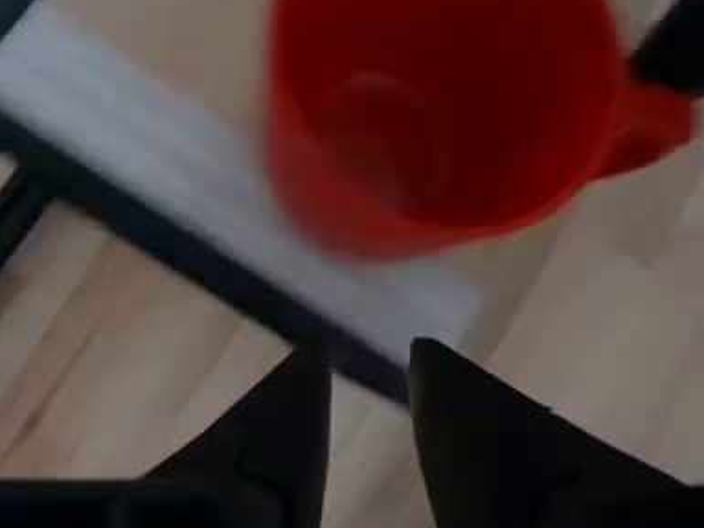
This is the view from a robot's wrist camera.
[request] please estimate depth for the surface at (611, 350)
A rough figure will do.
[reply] The distance between the lens and the surface at (611, 350) is 39 cm.
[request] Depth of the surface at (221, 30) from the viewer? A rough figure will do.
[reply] The scene depth at the surface at (221, 30) is 22 cm.
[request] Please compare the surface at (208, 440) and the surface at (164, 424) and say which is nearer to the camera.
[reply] From the camera's viewpoint, the closer of the surface at (208, 440) and the surface at (164, 424) is the surface at (208, 440).
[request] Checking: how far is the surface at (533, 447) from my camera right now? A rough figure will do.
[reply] The image puts the surface at (533, 447) at a depth of 7 cm.
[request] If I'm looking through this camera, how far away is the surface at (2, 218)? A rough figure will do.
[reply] The surface at (2, 218) is at a depth of 33 cm.
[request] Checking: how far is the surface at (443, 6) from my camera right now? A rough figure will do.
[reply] The surface at (443, 6) sits 18 cm from the camera.
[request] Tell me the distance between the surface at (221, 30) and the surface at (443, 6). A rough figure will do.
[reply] The estimated distance from the surface at (443, 6) to the surface at (221, 30) is 8 cm.
